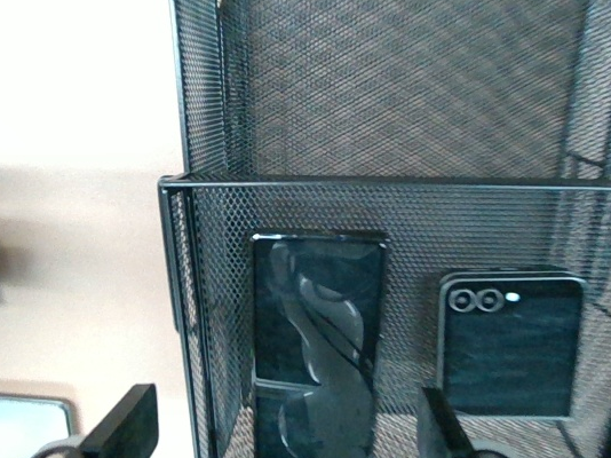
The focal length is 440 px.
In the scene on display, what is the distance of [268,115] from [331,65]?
0.059 metres

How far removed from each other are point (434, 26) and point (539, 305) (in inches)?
8.05

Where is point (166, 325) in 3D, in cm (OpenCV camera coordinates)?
(-12.5, 8.7, 40.0)

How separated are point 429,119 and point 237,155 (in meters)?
0.144

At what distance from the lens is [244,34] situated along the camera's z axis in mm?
317

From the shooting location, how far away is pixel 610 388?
0.248 metres

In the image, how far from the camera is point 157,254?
0.382 m

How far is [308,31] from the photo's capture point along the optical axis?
317mm

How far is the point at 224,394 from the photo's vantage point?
0.286 m

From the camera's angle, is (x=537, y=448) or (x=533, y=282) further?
(x=537, y=448)

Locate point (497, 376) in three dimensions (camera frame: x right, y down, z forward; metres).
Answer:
(0.100, 0.077, 0.225)

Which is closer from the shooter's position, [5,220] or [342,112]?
[342,112]

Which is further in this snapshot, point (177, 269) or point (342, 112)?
point (342, 112)

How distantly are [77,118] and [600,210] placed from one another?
0.386m

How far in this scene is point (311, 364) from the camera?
23.8 centimetres

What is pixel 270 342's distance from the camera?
0.780ft

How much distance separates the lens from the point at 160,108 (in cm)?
34.8

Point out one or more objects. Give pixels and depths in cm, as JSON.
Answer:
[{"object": "squarish flip phone", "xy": [513, 344], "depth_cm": 22.0}, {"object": "long slim slab", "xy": [318, 355], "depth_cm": 23.6}]
